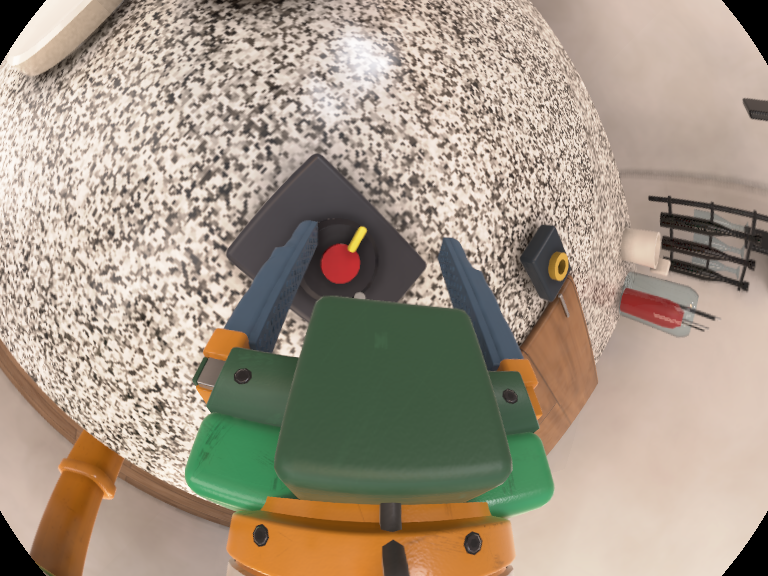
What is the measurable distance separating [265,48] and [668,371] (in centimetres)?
106.6

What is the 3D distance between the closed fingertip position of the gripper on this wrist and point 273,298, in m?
0.087

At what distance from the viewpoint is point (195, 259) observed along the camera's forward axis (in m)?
0.180

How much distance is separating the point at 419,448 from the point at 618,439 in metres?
0.863

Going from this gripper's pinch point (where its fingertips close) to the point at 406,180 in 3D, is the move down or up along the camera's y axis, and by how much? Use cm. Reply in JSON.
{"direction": "up", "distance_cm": 6.9}

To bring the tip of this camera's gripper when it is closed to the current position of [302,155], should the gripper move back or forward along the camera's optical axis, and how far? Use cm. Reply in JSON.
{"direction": "forward", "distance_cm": 2.8}

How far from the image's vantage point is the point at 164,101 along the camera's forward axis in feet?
0.430

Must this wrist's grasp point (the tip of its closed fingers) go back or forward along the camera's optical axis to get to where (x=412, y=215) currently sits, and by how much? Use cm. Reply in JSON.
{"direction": "forward", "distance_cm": 7.7}

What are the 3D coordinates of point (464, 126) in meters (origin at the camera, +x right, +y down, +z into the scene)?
(0.086, -0.172, 0.241)

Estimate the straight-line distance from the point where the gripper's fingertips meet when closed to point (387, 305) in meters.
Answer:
0.120

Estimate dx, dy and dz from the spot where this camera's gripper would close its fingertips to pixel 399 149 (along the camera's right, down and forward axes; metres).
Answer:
(0.017, -0.097, 0.057)

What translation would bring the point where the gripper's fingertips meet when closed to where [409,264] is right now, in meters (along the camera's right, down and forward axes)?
(0.023, 0.011, 0.047)

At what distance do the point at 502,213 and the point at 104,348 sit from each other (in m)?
0.455

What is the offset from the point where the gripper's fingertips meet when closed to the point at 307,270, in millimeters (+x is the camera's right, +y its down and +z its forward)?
(-47, 19, 4)

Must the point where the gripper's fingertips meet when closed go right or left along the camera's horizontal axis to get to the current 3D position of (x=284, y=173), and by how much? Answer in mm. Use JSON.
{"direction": "left", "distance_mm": 78}

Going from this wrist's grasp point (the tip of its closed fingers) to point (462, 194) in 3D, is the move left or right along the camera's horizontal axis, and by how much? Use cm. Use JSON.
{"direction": "right", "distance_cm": 8.4}

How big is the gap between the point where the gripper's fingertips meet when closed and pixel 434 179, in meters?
0.120

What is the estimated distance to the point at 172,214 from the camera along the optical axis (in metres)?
0.163

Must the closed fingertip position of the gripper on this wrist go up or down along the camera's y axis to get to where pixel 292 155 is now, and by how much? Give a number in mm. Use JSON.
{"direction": "up", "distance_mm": 78}

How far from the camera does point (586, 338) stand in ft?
1.407
